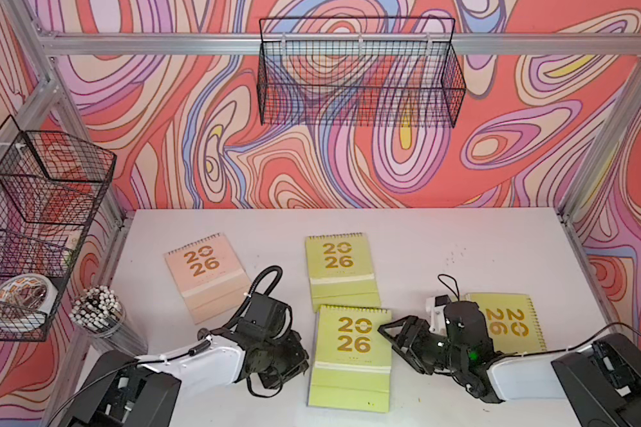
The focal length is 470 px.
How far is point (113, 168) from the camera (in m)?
0.89
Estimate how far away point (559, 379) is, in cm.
53.4
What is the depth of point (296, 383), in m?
0.92
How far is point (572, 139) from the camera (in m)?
1.10
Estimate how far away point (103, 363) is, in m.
0.50
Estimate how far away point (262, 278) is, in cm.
77.7
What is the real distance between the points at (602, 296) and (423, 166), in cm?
52.3
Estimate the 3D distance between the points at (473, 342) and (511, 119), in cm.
56.2
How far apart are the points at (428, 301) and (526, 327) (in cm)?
24.0
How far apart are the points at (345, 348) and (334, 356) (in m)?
0.03
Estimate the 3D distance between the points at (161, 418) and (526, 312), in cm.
81.8
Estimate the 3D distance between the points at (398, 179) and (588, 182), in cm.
47.1
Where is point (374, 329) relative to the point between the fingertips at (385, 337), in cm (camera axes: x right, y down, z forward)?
-2.0, -1.5, 1.0
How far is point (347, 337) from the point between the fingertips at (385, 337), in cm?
7.6
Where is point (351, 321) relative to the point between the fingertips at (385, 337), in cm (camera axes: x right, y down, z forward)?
-6.7, -2.9, 2.4
